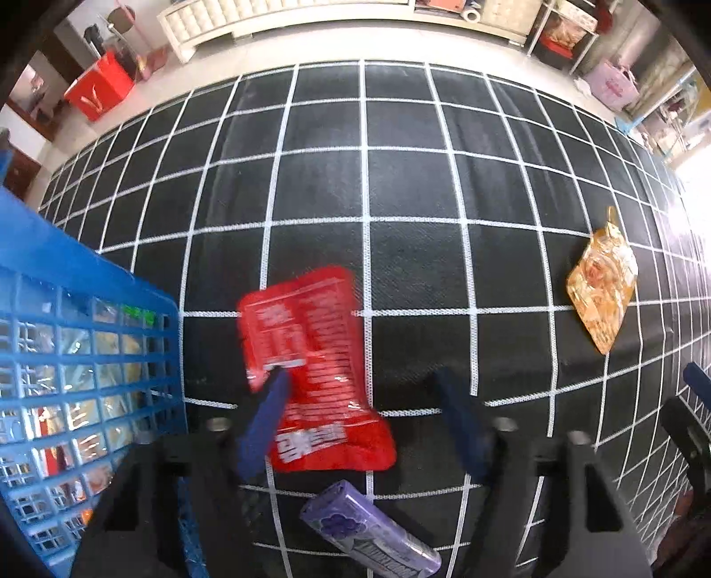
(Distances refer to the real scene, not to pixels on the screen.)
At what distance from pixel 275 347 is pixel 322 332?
22mm

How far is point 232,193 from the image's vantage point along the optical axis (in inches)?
5.24

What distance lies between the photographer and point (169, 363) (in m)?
0.109

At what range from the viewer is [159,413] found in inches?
3.74

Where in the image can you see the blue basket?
(80, 356)

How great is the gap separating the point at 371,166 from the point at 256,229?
6.9 centimetres

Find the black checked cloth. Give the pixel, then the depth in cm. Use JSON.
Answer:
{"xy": [400, 187], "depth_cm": 13.2}

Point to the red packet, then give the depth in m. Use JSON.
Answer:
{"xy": [311, 378], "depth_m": 0.110}

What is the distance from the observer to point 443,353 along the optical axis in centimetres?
11.9

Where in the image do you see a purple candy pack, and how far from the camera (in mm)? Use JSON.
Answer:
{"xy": [369, 529], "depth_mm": 88}

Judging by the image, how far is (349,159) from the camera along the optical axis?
0.135 metres

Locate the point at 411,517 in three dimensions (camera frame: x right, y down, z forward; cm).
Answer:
(2.6, 11.2, 10.5)

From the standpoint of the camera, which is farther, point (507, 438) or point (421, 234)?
point (421, 234)

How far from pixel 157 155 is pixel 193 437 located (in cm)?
19.7

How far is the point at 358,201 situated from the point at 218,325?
0.307 ft

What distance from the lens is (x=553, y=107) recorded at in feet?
0.483

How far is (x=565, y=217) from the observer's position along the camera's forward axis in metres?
0.130

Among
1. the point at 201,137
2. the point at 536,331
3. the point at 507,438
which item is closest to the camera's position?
the point at 507,438

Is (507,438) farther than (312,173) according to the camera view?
No

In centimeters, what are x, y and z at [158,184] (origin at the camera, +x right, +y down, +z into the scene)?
(-13.8, -7.8, 13.6)

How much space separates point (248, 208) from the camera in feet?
0.430
